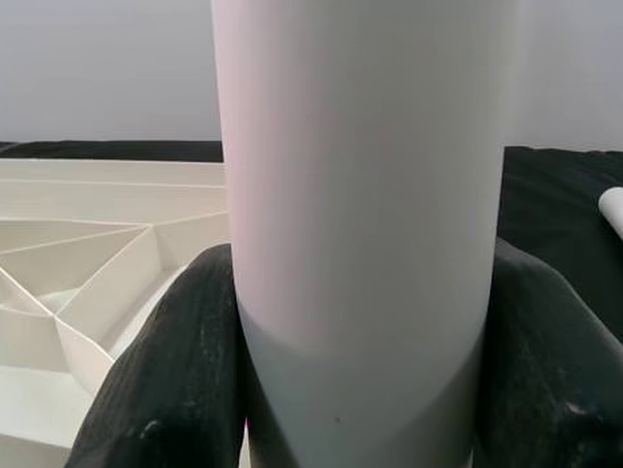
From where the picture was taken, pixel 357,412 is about 6.6 cm away.
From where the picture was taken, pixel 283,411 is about 7.0 cm away.
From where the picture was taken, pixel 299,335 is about 6.4 cm away.
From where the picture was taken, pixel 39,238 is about 35.4 cm away.
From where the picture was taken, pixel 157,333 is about 6.5 cm away.
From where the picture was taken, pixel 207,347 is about 6.3 cm away.
